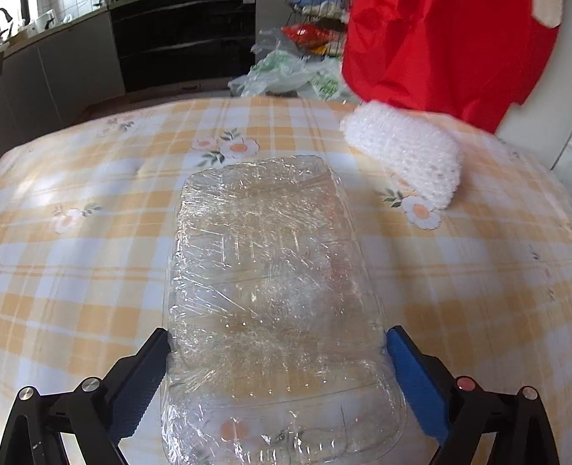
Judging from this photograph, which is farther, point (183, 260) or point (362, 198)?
point (362, 198)

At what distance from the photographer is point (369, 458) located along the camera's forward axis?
0.096 meters

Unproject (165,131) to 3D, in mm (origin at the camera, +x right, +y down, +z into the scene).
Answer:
(-137, -119, 269)

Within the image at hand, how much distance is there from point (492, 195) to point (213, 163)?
31.1 cm

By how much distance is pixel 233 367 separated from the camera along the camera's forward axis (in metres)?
0.113

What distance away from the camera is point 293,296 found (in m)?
0.141

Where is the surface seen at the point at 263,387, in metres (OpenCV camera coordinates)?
(-0.010, 0.072, 0.109)

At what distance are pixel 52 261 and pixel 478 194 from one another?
1.378 feet

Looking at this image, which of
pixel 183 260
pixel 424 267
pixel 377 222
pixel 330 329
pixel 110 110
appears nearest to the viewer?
pixel 330 329

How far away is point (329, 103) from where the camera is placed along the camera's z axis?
0.334 meters

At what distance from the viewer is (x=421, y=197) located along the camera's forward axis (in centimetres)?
22.1

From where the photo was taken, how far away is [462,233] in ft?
0.650

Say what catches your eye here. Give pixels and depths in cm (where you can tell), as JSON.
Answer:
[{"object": "white foam net", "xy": [404, 155]}, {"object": "red cloth", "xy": [443, 34]}, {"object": "tray", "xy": [274, 311], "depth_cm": 13.4}]

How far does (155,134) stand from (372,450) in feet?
1.128

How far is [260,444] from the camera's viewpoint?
0.095 m

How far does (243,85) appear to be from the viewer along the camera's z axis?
3.174 ft

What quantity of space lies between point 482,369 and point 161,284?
22.0cm

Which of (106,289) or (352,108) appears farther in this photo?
(352,108)
